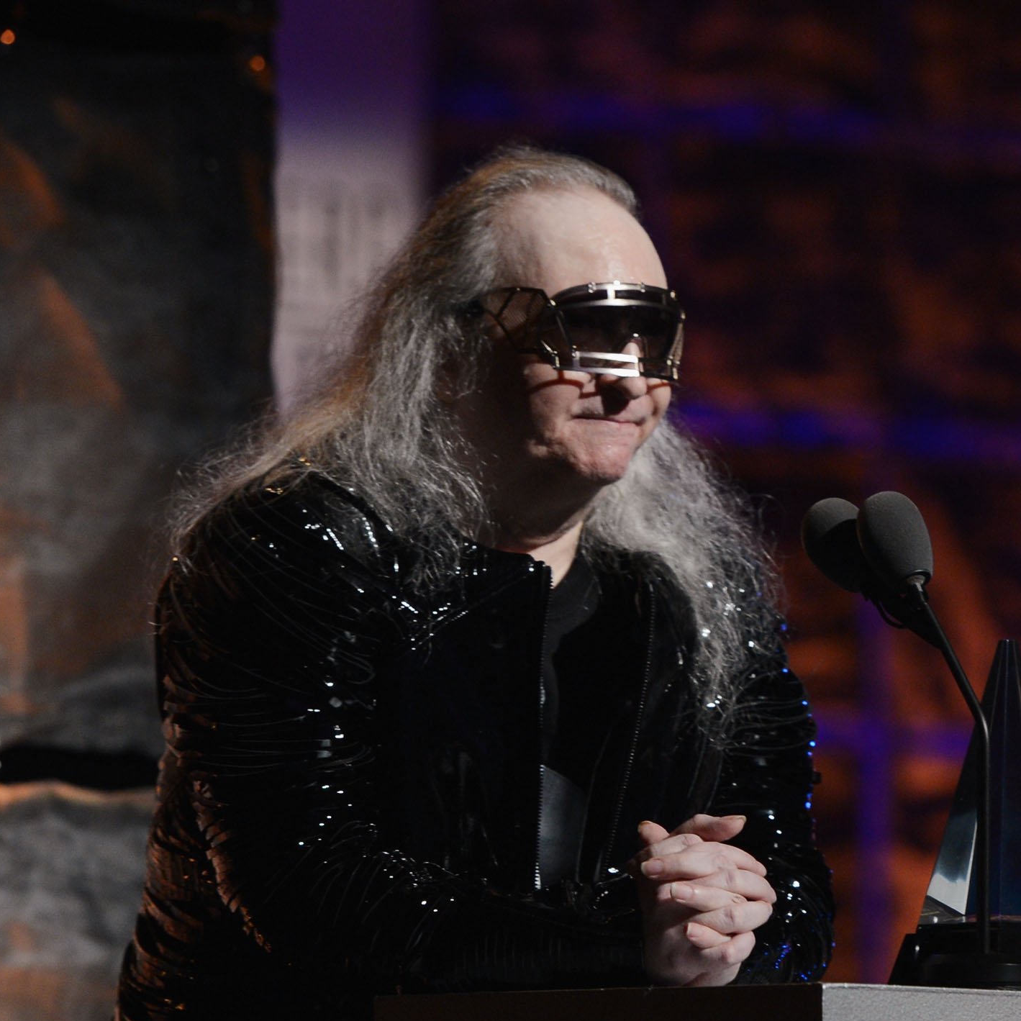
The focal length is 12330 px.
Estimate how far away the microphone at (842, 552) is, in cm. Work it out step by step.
Edge pixels: (830, 497), (850, 592)
Actual span parallel to the image plane ≈ 7.0 cm
Span in the image = √((850 − 830)² + (592 − 497)²) = 97 px
Distance = focal length × actual span / span in the image = 12330 × 7.0 / 97 = 889.8 cm
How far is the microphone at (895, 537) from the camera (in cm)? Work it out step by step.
Edge pixels: (894, 491), (894, 583)
Actual span parallel to the image plane ≈ 6.6 cm
Span in the image = 583 − 491 = 92 px
Distance = focal length × actual span / span in the image = 12330 × 6.6 / 92 = 884.5 cm
